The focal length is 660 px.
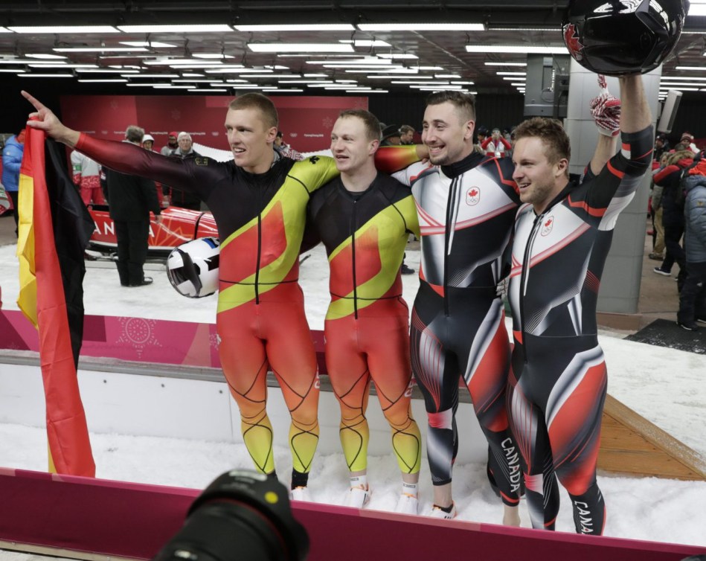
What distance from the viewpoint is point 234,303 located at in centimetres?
297

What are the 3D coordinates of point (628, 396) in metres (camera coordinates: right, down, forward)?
(1.90, 0.80, 4.59)

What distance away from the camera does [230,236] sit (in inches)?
116

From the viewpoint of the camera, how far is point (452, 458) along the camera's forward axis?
299 centimetres

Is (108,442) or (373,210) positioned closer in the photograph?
(373,210)

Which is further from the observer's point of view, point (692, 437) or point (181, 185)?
point (692, 437)

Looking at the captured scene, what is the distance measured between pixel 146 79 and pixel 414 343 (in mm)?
22277

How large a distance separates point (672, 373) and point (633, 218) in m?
1.57

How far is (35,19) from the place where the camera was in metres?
10.1

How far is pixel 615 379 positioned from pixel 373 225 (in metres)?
2.95

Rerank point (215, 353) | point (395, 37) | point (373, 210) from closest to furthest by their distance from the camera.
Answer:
point (373, 210) < point (215, 353) < point (395, 37)

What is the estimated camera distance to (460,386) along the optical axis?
329 cm

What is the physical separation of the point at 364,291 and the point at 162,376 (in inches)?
58.5

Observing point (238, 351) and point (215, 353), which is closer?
point (238, 351)

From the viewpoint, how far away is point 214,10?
373 inches

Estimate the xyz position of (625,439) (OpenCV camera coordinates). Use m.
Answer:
(1.39, 0.81, 3.38)

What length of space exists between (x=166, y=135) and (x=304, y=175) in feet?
55.9

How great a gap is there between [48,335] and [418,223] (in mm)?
1597

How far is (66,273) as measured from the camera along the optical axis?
2834 mm

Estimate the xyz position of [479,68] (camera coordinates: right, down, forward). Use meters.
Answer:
(3.48, -5.84, 18.25)

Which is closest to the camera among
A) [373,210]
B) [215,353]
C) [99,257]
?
[373,210]

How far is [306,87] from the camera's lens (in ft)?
87.2

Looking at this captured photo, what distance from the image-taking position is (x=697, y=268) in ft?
19.8
